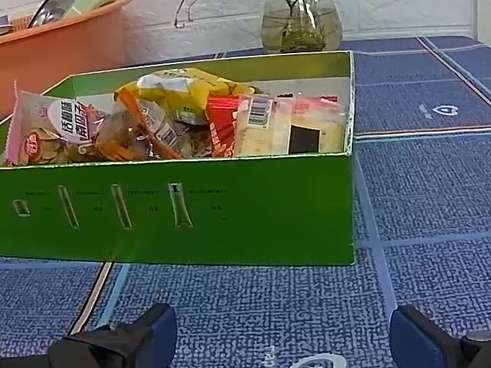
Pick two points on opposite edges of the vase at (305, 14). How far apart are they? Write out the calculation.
Actual span ≈ 10.0 cm
Opposite edges: (262, 16), (337, 13)
Span in pixels = √((337 - 262)² + (16 - 13)²) = 75 px
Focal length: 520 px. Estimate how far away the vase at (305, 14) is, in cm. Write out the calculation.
Depth = focal length × actual span / span in pixels = 520 × 10.0 / 75 = 69.3 cm
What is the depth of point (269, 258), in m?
0.29
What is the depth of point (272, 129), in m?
0.30
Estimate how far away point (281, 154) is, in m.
0.28
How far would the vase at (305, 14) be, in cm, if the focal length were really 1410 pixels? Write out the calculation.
Depth = focal length × actual span / span in pixels = 1410 × 10.0 / 75 = 188.0 cm
